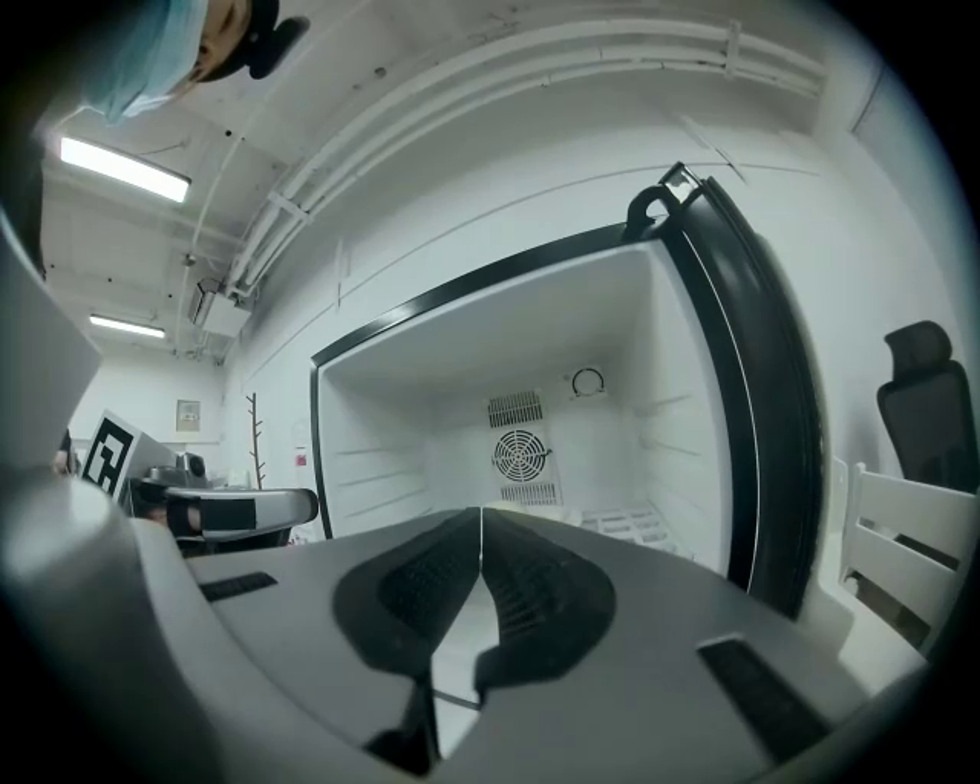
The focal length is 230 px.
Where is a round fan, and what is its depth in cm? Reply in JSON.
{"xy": [522, 454], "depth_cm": 34.4}
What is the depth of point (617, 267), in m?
0.144
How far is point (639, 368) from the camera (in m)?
0.220
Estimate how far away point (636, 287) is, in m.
0.157
